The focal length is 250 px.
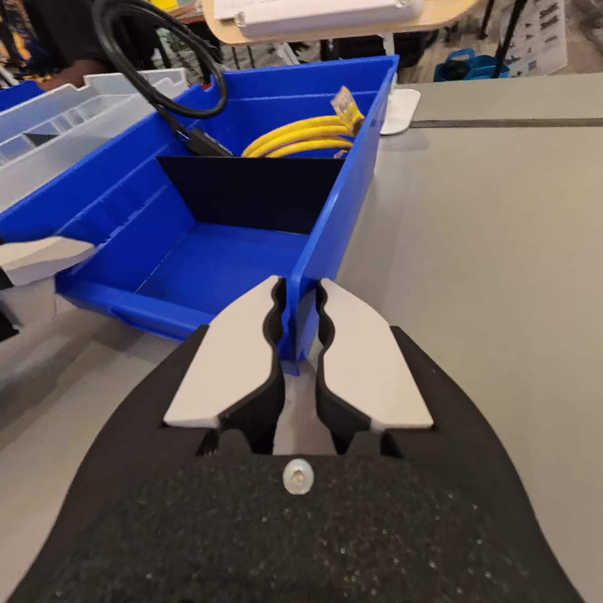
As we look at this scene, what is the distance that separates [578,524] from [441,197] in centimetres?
26.3

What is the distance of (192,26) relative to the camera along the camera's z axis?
6.721ft

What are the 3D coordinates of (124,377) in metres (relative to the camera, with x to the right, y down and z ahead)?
(-0.139, 0.060, 0.199)

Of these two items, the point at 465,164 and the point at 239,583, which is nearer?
the point at 239,583

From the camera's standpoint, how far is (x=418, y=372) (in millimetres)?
76

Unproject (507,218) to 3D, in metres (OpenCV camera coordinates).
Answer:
(0.194, -0.078, 0.239)

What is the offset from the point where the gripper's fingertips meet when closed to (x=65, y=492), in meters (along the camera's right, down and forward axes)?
(-0.147, 0.129, 0.015)

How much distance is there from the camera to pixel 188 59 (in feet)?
10.596

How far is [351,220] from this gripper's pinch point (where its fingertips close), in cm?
10.1

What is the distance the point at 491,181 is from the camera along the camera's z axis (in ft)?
0.891

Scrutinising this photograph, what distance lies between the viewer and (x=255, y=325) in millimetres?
93

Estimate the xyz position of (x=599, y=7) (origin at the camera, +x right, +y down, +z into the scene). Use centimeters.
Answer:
(317.8, -314.4, 270.1)

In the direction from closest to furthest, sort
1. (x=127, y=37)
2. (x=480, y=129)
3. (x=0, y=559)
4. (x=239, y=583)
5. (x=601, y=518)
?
(x=239, y=583) < (x=601, y=518) < (x=0, y=559) < (x=480, y=129) < (x=127, y=37)

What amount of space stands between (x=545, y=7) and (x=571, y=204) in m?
2.149

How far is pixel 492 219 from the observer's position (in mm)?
241

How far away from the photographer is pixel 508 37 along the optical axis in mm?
1157

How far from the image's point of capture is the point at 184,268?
26.0 cm

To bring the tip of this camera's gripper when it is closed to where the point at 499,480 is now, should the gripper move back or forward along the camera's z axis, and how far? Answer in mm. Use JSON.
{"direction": "back", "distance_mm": 91}

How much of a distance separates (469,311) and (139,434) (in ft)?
0.693

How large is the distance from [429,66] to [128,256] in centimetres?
336.3

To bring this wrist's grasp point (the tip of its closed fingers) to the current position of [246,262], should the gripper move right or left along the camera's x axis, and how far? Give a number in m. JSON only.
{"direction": "left", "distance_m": 0.054}

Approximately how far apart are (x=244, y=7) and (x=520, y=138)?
1.229ft

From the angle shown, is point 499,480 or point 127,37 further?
point 127,37

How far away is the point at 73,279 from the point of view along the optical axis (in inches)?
7.69

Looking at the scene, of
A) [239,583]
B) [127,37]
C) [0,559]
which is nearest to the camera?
[239,583]

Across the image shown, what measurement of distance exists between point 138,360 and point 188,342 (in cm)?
15.7
